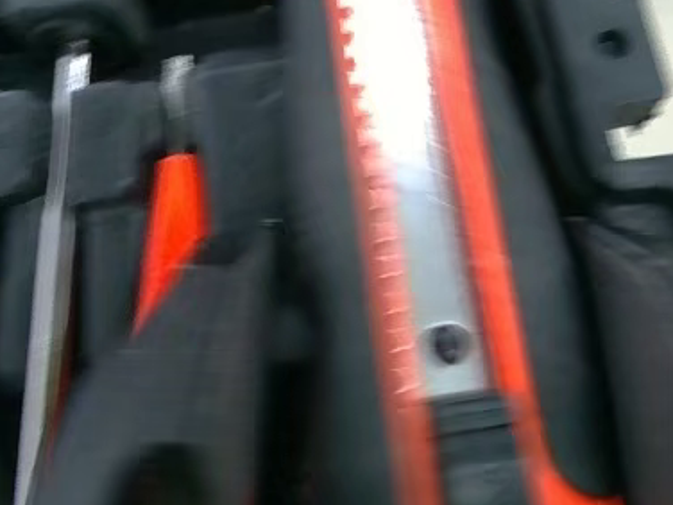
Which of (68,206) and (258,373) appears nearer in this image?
(258,373)

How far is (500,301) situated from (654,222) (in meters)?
0.025

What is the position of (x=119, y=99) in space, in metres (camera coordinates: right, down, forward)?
(-0.034, -0.024, 0.111)

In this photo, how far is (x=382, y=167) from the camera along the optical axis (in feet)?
0.312

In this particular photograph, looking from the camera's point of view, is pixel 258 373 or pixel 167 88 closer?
pixel 258 373

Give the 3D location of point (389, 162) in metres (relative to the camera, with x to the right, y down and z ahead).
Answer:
(0.007, -0.012, 0.095)

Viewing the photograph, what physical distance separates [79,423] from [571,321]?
0.196 feet

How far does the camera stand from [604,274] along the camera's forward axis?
0.298ft

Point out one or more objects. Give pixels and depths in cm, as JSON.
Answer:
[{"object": "utility knife", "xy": [414, 226], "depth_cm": 9.2}]

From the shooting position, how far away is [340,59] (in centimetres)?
10.1

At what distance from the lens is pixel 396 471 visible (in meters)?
0.083

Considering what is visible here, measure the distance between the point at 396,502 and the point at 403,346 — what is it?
0.059ft

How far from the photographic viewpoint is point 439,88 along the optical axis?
9.9 cm

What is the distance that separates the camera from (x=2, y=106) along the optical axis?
11.4cm

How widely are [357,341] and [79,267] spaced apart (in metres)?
0.045

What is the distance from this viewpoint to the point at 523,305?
0.296 ft

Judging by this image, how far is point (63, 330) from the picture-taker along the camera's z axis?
0.104 metres
